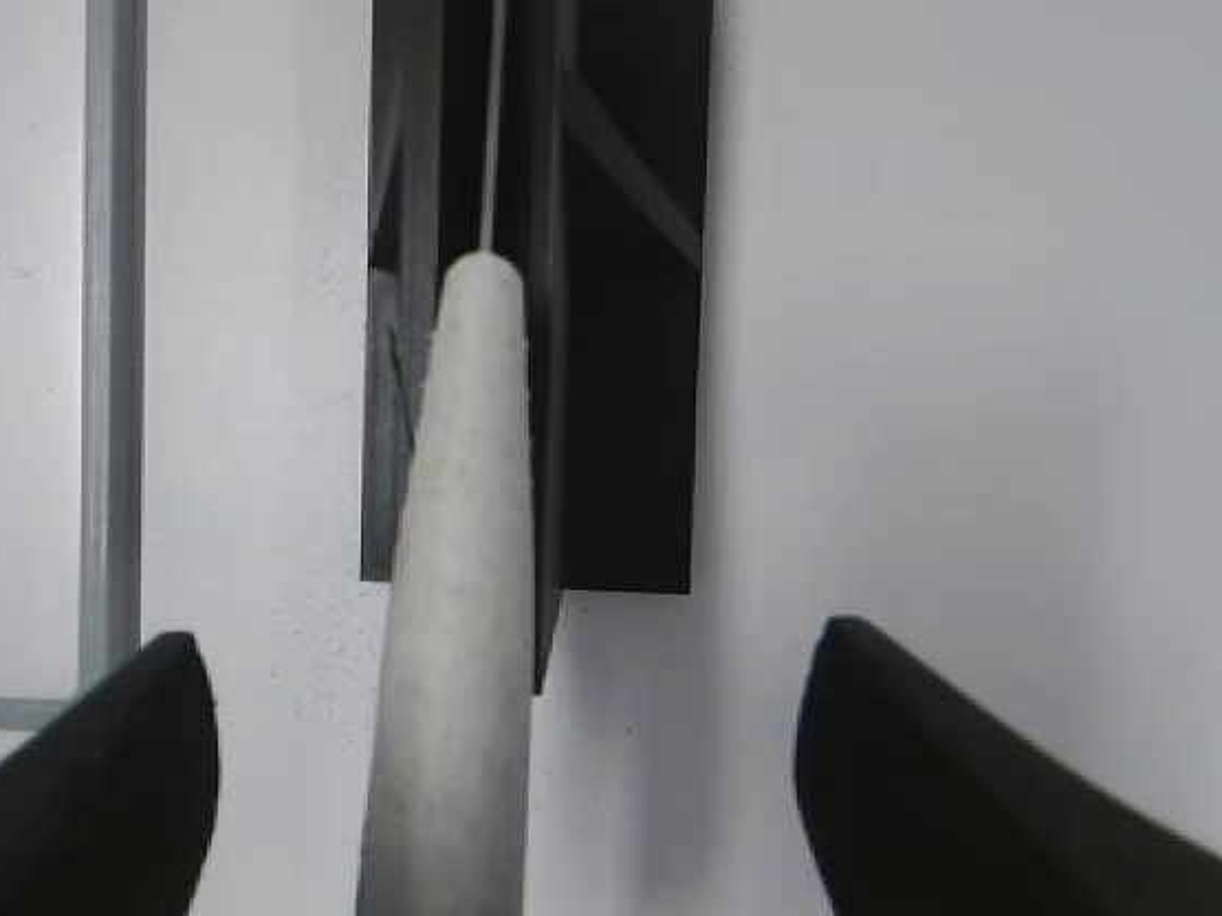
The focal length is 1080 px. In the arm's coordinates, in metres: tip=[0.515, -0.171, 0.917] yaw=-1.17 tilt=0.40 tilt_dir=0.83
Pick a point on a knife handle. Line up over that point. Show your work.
Knife handle: pixel (456, 659)
Spot straight below the gripper: (511, 715)
Gap right in the picture ~ -0.005 m
Gap up in the picture ~ 0.006 m
Picture right, in the arm's axes = (cos(yaw), sin(yaw)) = (cos(-1.17), sin(-1.17)) = (0.390, -0.921)
Picture up, in the arm's axes = (-sin(yaw), cos(yaw)) = (0.921, 0.390)
Move = gap right * picture right + gap up * picture up = -0.005 * (0.390, -0.921) + 0.006 * (0.921, 0.390) = (0.004, 0.007) m
Target = tip + move = (0.515, -0.171) + (0.004, 0.007) = (0.519, -0.164) m
Distance to move = sqrt(0.004**2 + 0.007**2) = 0.008 m
Lined up before the move (within 0.02 m)? 0.008 < 0.02, so yes
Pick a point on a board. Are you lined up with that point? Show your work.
Board: pixel (113, 441)
Spot straight below the gripper: (511, 715)
Gap right in the picture ~ -0.115 m
Gap up in the picture ~ 0.028 m
Picture right, in the arm's axes = (cos(yaw), sin(yaw)) = (cos(-1.17), sin(-1.17)) = (0.390, -0.921)
Picture up, in the arm's axes = (-sin(yaw), cos(yaw)) = (0.921, 0.390)
Move = gap right * picture right + gap up * picture up = -0.115 * (0.390, -0.921) + 0.028 * (0.921, 0.390) = (-0.019, 0.117) m
Target = tip + move = (0.515, -0.171) + (-0.019, 0.117) = (0.496, -0.054) m
Distance to move = sqrt((-0.019)**2 + 0.117**2) = 0.119 m
Lined up (within 0.02 m)? 0.119 >= 0.02, so no
